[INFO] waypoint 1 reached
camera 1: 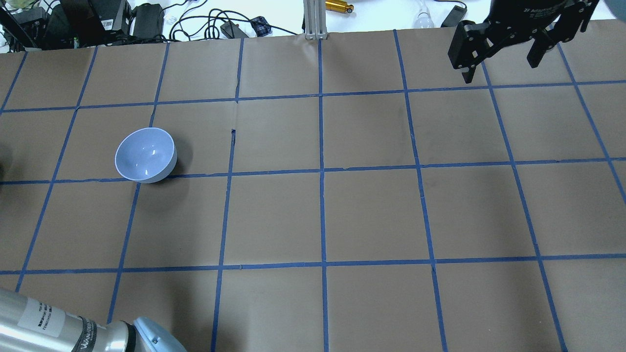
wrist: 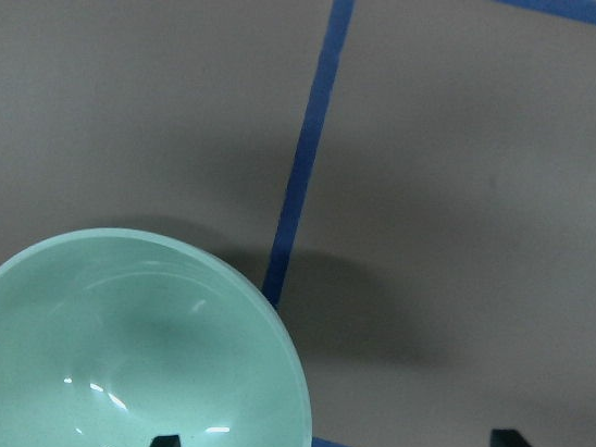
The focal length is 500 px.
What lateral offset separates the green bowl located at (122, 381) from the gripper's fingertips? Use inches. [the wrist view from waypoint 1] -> Just about 3.9 in left.
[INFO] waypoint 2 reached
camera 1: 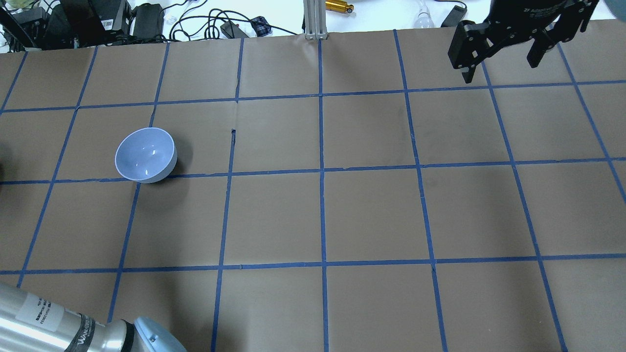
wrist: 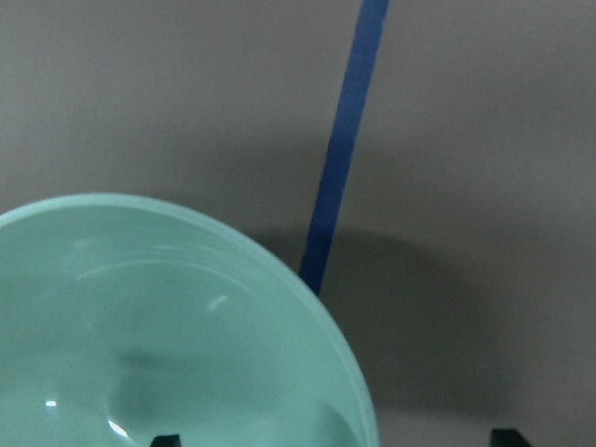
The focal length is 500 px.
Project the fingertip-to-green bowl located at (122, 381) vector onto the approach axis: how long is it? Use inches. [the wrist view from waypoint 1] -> Roughly 3.7 in ahead of the tips.
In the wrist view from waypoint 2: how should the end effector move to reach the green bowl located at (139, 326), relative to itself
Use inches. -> Move 2.8 in left, 1.1 in up and 1.5 in forward.
